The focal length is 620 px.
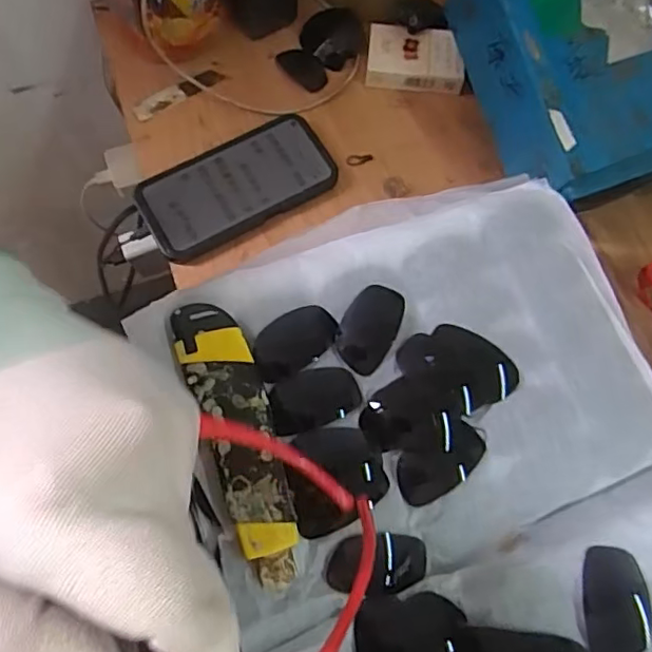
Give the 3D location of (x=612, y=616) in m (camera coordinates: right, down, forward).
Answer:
(0.160, 0.163, 0.348)

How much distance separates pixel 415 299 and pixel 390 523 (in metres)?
0.134

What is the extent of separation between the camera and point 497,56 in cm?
47.6

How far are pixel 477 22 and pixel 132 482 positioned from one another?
456mm

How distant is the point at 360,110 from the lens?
57.9 centimetres

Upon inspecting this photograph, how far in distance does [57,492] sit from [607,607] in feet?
1.049

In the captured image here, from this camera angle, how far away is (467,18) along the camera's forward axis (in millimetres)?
489

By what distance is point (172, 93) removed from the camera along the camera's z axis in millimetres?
576

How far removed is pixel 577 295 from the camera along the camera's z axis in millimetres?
384

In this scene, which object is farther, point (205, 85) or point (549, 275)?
point (205, 85)

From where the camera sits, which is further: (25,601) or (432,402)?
(432,402)

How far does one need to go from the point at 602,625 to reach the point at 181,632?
29.6cm

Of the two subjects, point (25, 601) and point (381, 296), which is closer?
point (25, 601)

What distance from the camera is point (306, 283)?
0.380 m

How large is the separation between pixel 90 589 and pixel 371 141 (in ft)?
1.607

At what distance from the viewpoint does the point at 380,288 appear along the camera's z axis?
38.4cm

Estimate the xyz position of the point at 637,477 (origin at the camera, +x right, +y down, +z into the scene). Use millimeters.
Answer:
(181, 88, 362)

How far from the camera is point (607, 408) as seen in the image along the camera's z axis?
14.19 inches

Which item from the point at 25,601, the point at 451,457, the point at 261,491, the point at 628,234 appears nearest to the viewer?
the point at 25,601

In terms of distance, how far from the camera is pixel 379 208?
0.434 m

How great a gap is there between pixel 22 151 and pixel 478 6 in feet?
1.880

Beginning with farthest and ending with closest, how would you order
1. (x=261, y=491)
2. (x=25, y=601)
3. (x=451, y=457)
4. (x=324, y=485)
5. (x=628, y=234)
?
1. (x=628, y=234)
2. (x=451, y=457)
3. (x=261, y=491)
4. (x=324, y=485)
5. (x=25, y=601)

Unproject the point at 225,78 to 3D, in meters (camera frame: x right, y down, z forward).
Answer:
(-0.096, -0.235, 0.590)
